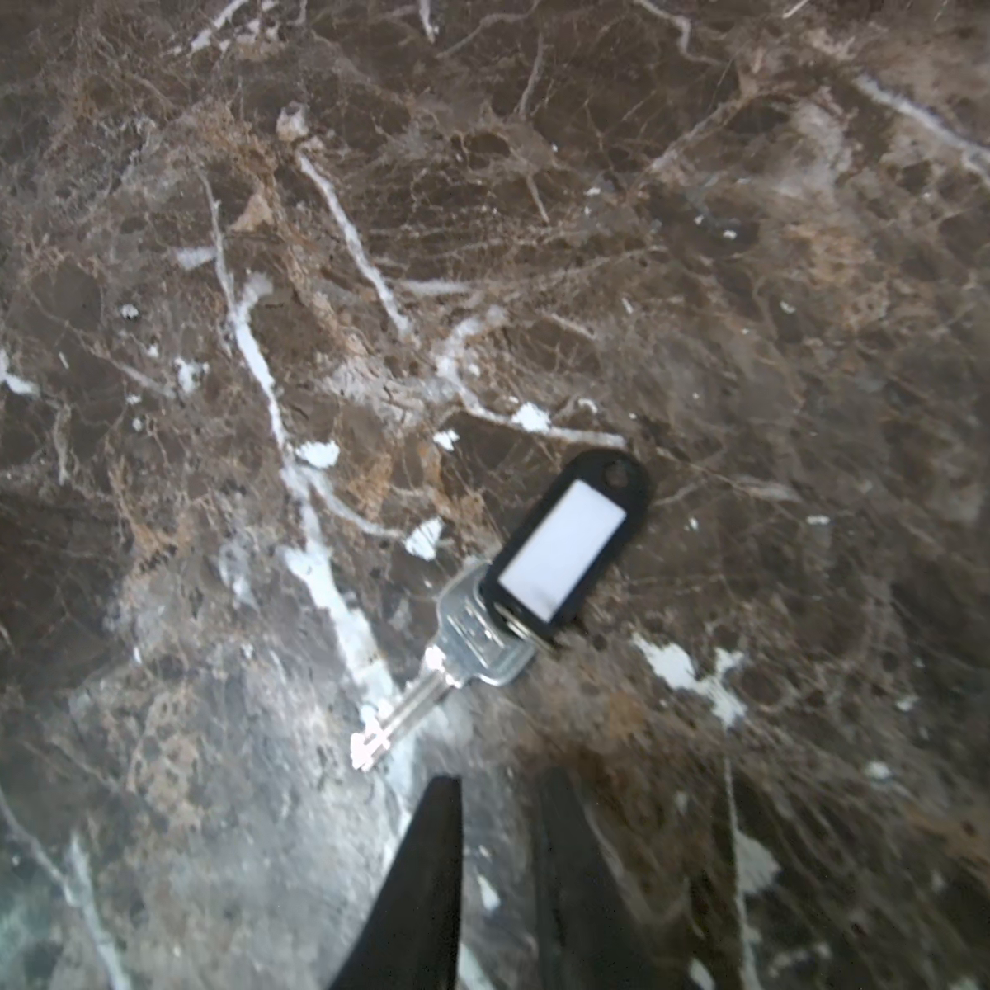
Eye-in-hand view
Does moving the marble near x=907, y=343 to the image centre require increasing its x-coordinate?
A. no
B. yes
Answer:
A
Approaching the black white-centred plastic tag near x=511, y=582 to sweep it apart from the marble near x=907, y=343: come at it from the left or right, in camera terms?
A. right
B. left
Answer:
A
